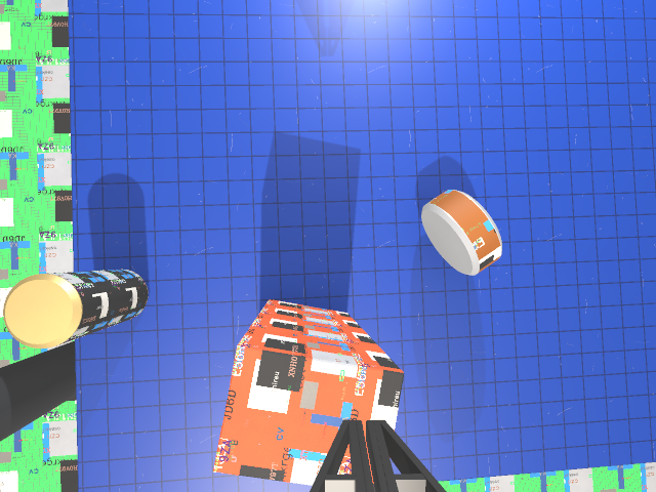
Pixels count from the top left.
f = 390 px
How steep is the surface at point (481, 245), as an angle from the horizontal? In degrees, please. 19
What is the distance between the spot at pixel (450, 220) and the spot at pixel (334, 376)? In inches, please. 8.4
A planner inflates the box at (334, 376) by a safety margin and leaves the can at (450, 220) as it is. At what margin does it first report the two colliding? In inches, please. 4.7
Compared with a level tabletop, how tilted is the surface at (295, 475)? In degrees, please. 0
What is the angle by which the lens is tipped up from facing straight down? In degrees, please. 5
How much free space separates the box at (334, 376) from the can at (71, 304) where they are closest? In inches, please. 4.8
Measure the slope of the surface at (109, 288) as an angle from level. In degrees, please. 90
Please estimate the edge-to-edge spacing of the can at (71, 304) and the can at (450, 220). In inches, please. 11.5
